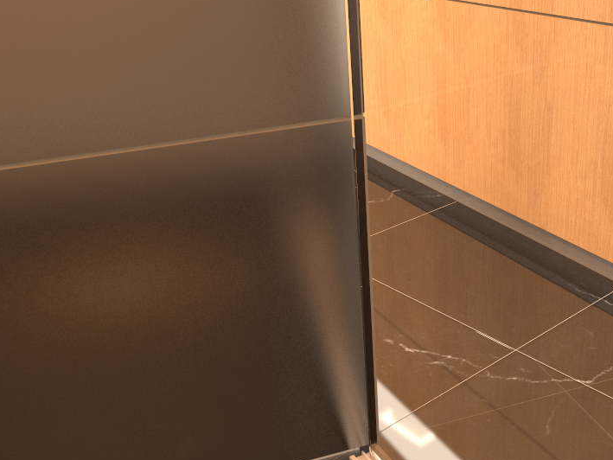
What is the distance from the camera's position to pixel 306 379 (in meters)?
1.87

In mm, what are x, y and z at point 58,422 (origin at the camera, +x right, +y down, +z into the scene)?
(-545, 423, 1732)

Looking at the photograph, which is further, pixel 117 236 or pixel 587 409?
pixel 117 236

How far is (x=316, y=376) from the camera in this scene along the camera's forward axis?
73.7 inches

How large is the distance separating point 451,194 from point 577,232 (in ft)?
1.02

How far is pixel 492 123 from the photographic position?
3.94ft

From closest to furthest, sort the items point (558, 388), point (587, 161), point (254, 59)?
point (587, 161) < point (558, 388) < point (254, 59)

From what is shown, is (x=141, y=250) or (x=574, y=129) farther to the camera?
(x=141, y=250)

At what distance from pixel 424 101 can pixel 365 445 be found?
3.56 feet

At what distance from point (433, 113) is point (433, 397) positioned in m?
0.62

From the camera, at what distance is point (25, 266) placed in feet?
5.18

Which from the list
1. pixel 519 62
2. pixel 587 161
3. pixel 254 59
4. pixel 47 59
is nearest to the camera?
pixel 587 161

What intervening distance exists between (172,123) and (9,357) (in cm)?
60

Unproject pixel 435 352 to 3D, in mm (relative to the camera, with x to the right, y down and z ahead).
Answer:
(262, 249, 1549)

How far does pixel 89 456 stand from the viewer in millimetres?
1787

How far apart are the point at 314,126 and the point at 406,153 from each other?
0.25m

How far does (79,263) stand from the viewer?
5.27 feet

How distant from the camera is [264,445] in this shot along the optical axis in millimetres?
1908

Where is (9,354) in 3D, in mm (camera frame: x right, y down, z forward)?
(-617, 258, 1641)

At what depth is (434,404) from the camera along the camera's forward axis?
1.61 metres

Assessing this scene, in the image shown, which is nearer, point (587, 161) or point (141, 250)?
point (587, 161)

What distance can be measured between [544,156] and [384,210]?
20.9 inches

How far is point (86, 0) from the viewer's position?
1.42 metres
